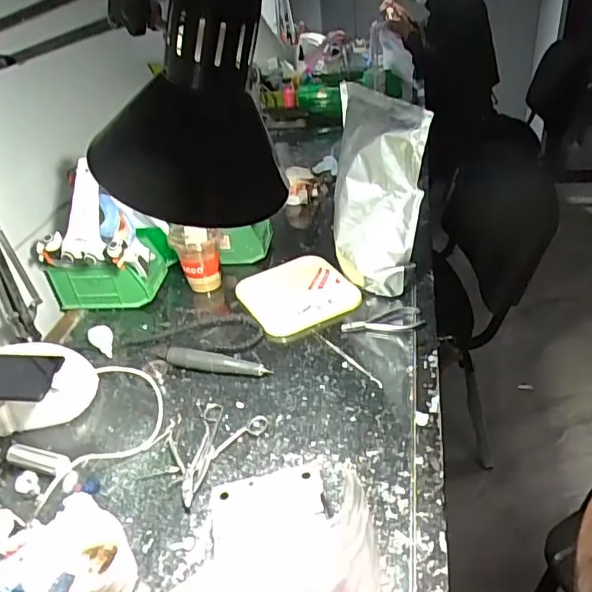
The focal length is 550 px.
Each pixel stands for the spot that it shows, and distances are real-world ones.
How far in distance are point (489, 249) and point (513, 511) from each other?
71.5cm

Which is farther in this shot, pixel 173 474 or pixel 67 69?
pixel 67 69

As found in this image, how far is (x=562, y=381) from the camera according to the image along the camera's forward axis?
1.70m

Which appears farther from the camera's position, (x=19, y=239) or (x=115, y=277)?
(x=19, y=239)

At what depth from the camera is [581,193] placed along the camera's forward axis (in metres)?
2.54

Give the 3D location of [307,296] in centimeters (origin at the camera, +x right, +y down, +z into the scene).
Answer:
(2.0, 0.1, 93.0)

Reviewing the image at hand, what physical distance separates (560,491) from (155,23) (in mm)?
1550

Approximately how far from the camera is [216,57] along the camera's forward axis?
38.4 centimetres

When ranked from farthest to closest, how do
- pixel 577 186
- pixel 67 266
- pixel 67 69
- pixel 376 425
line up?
pixel 577 186 → pixel 67 266 → pixel 67 69 → pixel 376 425

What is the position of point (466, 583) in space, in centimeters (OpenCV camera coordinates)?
(39.5, 66.4, 128.3)

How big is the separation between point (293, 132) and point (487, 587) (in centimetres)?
136.8

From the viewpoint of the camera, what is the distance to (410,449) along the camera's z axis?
2.140 ft

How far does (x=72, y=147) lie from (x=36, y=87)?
116mm

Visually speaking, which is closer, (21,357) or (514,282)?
(21,357)

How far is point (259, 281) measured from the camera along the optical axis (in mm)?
954

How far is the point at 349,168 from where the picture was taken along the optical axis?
876 mm

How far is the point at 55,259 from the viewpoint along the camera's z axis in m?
0.90

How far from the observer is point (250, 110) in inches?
16.94

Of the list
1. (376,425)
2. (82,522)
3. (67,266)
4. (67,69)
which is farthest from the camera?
(67,266)

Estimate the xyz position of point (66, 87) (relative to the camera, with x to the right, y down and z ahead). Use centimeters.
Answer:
(-36.2, -32.9, 87.3)

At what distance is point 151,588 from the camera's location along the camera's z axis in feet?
1.81

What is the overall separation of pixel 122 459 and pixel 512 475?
121.0 centimetres

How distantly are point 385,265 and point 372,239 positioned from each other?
0.05m
